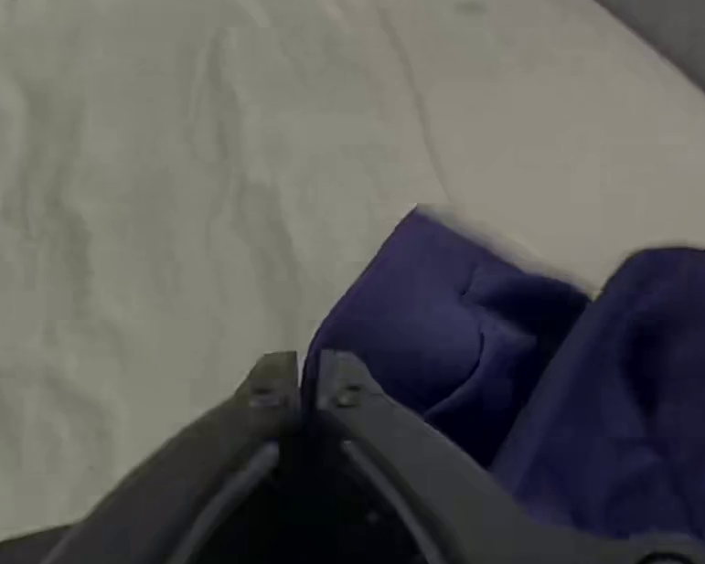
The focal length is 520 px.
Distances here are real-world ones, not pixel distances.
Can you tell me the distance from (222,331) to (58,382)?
3.73 inches

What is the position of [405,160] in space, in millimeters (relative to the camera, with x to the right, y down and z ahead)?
(41, -91, 385)

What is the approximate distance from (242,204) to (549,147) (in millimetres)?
267

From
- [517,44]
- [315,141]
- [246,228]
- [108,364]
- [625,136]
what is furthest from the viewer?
[517,44]

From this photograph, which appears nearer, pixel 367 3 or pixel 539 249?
pixel 539 249

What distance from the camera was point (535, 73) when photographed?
0.49m

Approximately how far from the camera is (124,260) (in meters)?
0.30

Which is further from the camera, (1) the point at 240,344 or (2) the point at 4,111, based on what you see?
(2) the point at 4,111

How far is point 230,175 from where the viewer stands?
0.35 m

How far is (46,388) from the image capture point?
246mm

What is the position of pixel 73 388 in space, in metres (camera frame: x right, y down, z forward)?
(-0.143, 0.063, 0.249)

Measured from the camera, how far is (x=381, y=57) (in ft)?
1.52

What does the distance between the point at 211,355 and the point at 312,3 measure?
0.41m

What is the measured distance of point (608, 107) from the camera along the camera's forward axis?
0.48 meters

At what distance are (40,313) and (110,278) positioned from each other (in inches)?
1.86

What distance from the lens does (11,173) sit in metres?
0.31

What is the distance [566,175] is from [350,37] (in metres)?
0.25

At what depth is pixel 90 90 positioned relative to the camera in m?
0.37

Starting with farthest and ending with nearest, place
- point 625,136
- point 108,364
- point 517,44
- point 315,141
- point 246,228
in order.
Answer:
point 517,44
point 625,136
point 315,141
point 246,228
point 108,364

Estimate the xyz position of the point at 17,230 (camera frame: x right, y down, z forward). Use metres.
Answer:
(-0.214, -0.023, 0.290)

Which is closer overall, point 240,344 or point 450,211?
point 240,344

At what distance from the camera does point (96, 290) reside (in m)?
0.28

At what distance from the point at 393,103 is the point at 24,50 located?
354 mm
